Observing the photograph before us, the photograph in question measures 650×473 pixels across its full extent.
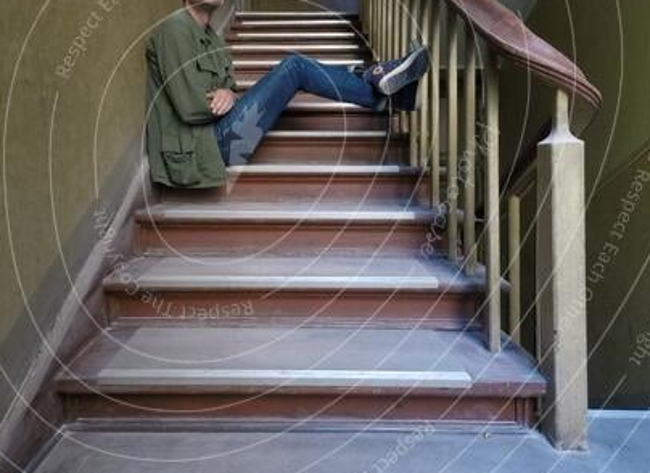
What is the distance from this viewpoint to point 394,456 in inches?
39.4

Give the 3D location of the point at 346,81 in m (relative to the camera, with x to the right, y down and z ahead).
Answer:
(0.06, -0.50, 1.91)

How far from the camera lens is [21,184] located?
93 cm

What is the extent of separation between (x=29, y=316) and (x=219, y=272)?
0.46 meters

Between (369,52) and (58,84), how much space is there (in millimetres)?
1893

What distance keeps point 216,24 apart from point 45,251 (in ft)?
6.36

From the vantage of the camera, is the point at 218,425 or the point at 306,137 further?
the point at 306,137

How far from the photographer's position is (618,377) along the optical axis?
90.6 inches

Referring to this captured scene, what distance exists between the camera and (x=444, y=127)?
1767 millimetres

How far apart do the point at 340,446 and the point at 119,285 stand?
0.58m

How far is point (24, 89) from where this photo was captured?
36.5 inches

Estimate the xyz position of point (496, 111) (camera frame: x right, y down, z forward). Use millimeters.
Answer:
(320, -243, 1182)

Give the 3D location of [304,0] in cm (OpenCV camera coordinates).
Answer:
(-19, -200, 493)

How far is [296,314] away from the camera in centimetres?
131

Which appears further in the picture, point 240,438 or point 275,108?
point 275,108

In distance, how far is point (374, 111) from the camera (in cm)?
200

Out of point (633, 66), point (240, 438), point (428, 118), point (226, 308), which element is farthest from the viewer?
point (633, 66)

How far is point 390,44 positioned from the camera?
234 centimetres

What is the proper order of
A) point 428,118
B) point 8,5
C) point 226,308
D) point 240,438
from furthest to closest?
point 428,118
point 226,308
point 240,438
point 8,5

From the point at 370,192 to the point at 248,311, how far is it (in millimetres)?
586

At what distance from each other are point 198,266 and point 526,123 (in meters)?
2.34

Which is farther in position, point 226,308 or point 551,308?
point 226,308

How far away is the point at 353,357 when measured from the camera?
1.16m
